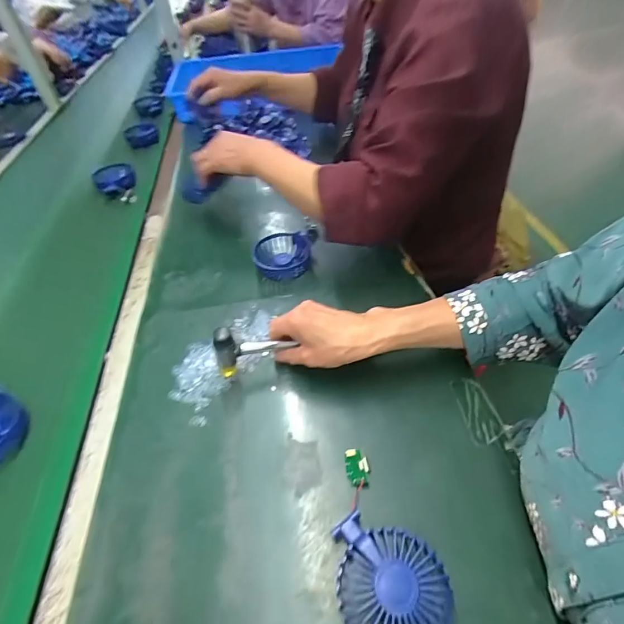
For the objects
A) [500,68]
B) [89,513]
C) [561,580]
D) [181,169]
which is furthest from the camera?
[181,169]

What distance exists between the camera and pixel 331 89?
89.4 cm

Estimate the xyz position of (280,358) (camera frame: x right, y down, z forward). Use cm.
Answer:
(-3.8, 5.6, 45.3)

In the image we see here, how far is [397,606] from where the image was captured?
27.0 centimetres

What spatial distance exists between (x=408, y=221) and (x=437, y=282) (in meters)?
0.219

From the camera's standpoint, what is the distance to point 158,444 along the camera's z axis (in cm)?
39.8

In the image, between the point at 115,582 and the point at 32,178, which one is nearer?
the point at 115,582

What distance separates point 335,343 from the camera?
0.391 m

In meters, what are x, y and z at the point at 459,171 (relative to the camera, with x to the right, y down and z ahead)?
(0.199, -0.190, 0.512)

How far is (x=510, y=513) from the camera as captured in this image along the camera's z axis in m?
0.334

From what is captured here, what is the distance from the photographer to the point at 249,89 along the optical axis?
2.787 ft

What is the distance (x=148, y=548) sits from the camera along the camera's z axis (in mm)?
332

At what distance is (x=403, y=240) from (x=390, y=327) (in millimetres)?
215

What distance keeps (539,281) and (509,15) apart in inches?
12.44

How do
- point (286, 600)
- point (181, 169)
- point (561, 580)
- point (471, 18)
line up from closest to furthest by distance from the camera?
point (561, 580) < point (286, 600) < point (471, 18) < point (181, 169)

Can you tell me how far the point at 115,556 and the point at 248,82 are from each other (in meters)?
0.865

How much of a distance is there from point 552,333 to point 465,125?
0.905 feet

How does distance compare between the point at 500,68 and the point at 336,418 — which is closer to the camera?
the point at 336,418

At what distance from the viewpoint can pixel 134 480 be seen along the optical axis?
14.69 inches

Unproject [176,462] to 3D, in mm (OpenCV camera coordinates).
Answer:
(-137, 153, 383)

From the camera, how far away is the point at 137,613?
30.1 cm

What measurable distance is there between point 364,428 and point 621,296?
253 mm

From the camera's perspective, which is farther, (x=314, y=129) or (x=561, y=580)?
(x=314, y=129)
